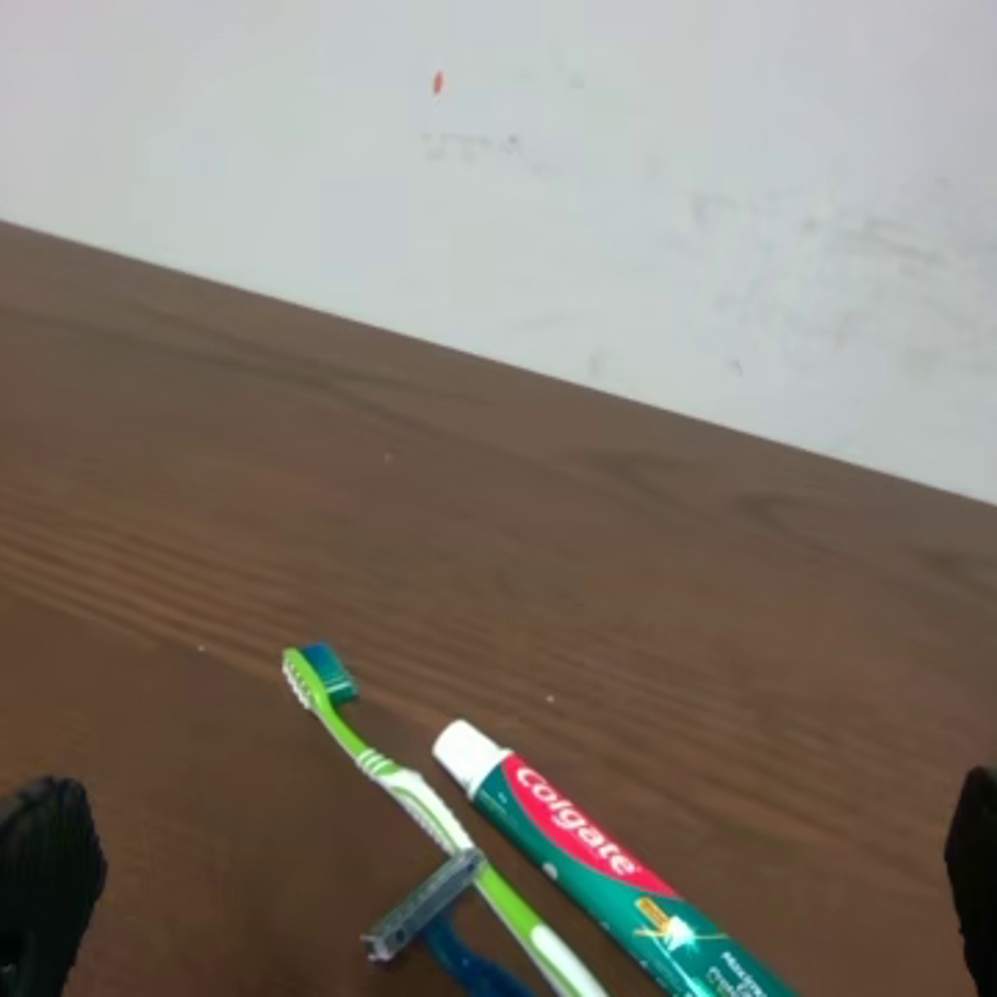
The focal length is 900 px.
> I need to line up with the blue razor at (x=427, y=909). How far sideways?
left 2.1 cm
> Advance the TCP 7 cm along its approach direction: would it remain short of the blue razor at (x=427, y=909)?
yes
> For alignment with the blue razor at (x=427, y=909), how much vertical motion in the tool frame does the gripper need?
down 14.3 cm
